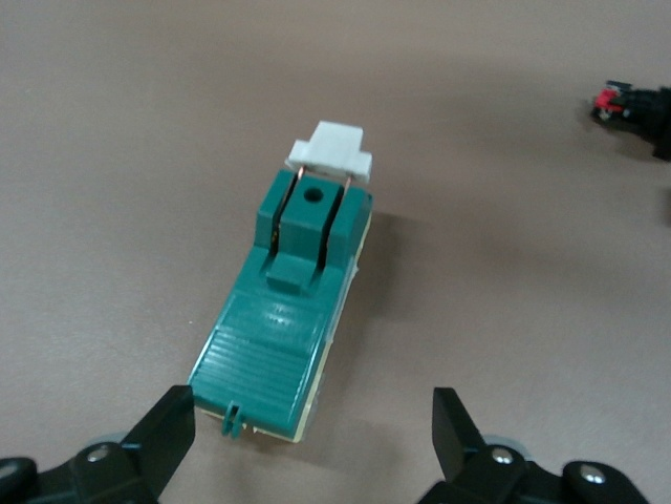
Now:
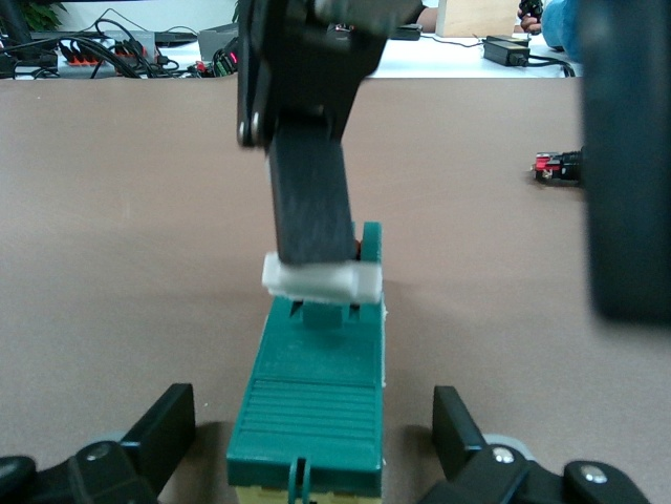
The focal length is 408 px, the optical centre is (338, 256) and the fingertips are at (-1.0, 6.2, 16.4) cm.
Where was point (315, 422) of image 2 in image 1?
[252, 378]
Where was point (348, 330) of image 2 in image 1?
[304, 296]
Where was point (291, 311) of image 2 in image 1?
[263, 265]
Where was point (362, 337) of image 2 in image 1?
[313, 305]
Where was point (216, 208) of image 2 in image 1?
[236, 105]
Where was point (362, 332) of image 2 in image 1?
[316, 299]
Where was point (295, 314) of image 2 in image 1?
[265, 269]
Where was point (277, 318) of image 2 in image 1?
[248, 273]
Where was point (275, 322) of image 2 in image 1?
[245, 277]
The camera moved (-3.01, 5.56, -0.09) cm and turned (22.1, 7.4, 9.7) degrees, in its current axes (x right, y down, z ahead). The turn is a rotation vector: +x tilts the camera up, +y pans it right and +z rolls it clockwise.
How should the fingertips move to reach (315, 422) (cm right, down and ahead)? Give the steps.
Same point in image 1: (252, 378)
Lens distortion: small
Without the rotation = (252, 378) rotated by (-22.1, -7.4, -9.7) degrees = (211, 616)
Disparity in y = 616 - 422 = 194 px
Pixels from centre = 616 - 256 = 360 px
Depth = (focal length * move down - pixels from centre * move ahead) / disparity = (408 * 5.56 - 360 * (-0.09)) / 194 = (2268.48 - (-32.4)) / 194 = 2300.88 / 194 = 11.9 cm
Right of the camera = (x - centre x) * depth / focal length = (315 - 338) * 11.9 / 408 = -0.7 cm
Down from the camera = (y - centre y) * depth / focal length = (422 - 256) * 11.9 / 408 = 4.8 cm
Offset = (right, down, depth) - fingertips = (-0.7, 4.8, 11.9) - (-1.0, 6.2, 16.4) = (0.3, -1.4, -4.5) cm
Between the fingers? maybe
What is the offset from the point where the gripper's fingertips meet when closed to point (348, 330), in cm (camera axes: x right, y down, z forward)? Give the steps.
Same point in image 1: (304, 296)
Lens distortion: small
Without the rotation = (304, 296) rotated by (-22.1, -7.4, -9.7) degrees = (265, 484)
Disparity in y = 484 - 330 = 154 px
Pixels from centre = 484 - 256 = 228 px
Depth = (focal length * move down - pixels from centre * move ahead) / disparity = (408 * 5.56 - 228 * (-0.09)) / 154 = (2268.48 - (-20.52)) / 154 = 2289 / 154 = 14.9 cm
Right of the camera = (x - centre x) * depth / focal length = (348 - 338) * 14.9 / 408 = 0.4 cm
Down from the camera = (y - centre y) * depth / focal length = (330 - 256) * 14.9 / 408 = 2.7 cm
Offset = (right, down, depth) - fingertips = (0.4, 2.7, 14.9) - (-1.0, 6.2, 16.4) = (1.4, -3.5, -1.5) cm
Between the fingers? no
